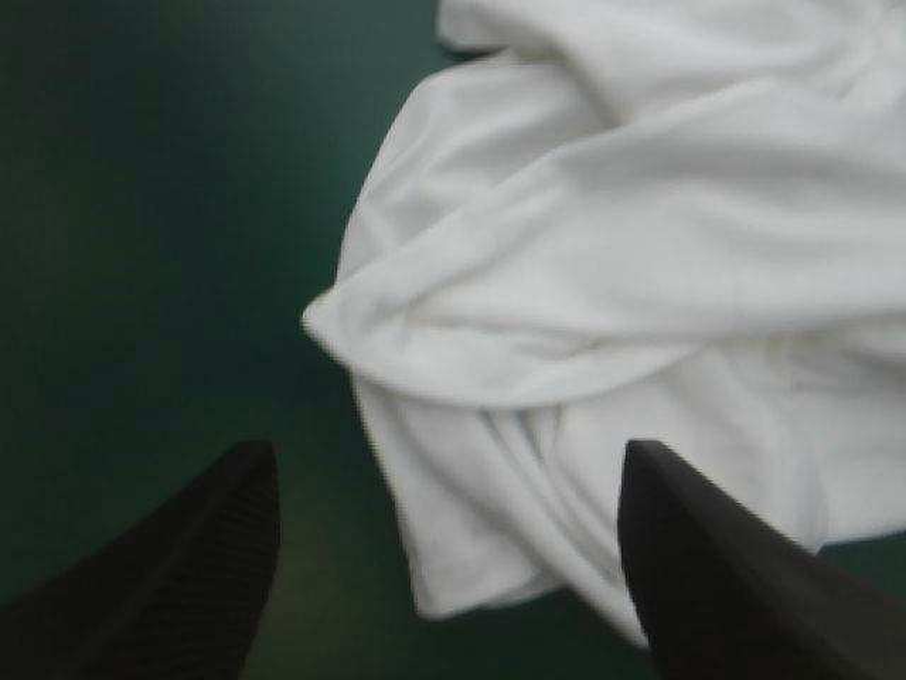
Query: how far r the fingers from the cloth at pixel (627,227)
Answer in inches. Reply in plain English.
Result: The distance separating the cloth at pixel (627,227) from the fingertips is 7.1 in.
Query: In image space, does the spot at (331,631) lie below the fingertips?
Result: Yes.
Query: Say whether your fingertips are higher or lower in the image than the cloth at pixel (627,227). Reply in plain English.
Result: In the image, the fingertips appear lower than the cloth at pixel (627,227).
